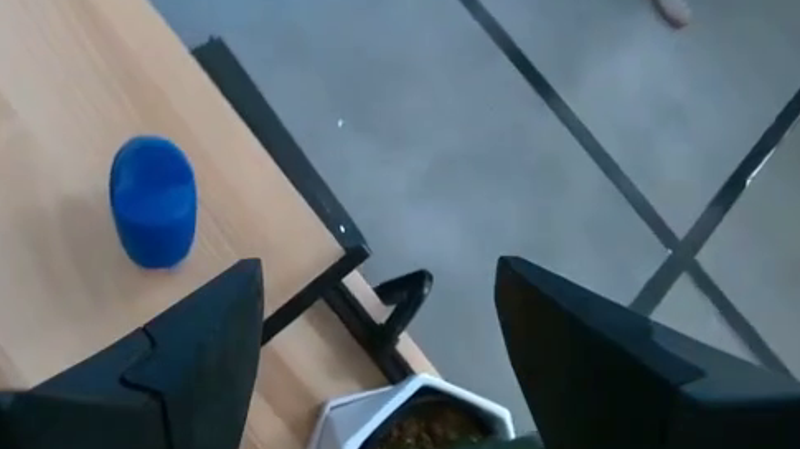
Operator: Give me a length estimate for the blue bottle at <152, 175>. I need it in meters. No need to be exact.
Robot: 0.06 m
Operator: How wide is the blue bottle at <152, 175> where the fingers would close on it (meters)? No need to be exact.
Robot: 0.04 m
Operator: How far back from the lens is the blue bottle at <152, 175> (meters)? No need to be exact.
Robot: 0.26 m
